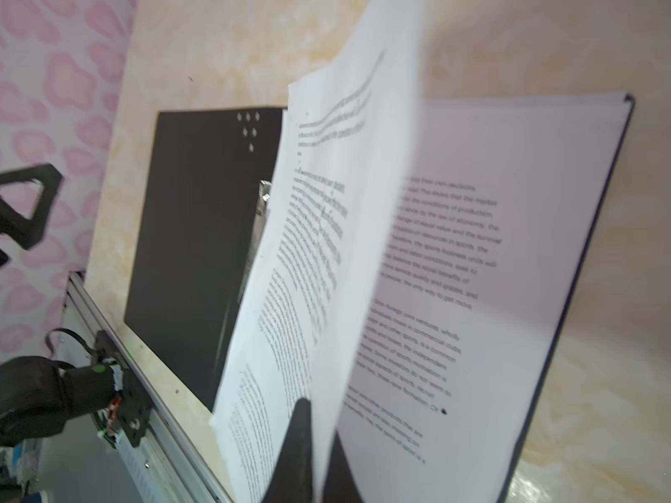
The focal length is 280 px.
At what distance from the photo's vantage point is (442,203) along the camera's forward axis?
0.611 ft

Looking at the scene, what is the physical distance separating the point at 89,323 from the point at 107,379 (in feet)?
0.588

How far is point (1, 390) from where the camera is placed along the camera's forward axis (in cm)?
28.4

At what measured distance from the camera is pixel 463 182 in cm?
18.1

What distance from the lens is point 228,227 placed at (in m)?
0.292

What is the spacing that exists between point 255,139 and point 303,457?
0.893ft

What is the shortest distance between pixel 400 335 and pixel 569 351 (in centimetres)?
8.5

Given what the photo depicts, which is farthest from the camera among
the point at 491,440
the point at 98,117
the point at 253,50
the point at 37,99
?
the point at 98,117

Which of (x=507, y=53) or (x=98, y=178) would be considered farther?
(x=98, y=178)

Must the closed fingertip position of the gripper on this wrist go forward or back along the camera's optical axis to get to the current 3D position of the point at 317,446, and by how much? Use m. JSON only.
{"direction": "back", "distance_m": 0.023}

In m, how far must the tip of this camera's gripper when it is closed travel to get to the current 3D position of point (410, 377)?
0.115

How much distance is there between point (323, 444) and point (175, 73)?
468 millimetres

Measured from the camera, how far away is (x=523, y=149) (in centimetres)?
16.8

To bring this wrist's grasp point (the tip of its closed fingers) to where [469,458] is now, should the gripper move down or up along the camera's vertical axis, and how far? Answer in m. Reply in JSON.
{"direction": "down", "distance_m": 0.061}

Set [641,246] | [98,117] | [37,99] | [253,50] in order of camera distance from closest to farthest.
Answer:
[641,246], [253,50], [37,99], [98,117]

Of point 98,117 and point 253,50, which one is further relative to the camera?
point 98,117

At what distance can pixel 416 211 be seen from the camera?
7.63 inches

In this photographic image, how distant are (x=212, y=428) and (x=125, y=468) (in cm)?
22.7

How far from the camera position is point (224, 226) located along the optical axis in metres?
0.296

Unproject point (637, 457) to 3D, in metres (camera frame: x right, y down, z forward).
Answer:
(0.135, 0.087, 0.140)

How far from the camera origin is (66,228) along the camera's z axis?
0.530m

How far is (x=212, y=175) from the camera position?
31.3 cm

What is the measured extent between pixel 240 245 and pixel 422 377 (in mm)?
197

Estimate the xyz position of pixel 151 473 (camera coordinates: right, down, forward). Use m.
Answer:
(-0.241, 0.271, 0.344)

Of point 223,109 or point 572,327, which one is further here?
point 223,109

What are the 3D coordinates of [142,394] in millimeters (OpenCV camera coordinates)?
(-262, 181, 356)

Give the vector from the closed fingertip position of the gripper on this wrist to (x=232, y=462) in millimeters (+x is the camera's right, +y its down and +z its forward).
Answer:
(-62, 87, 96)
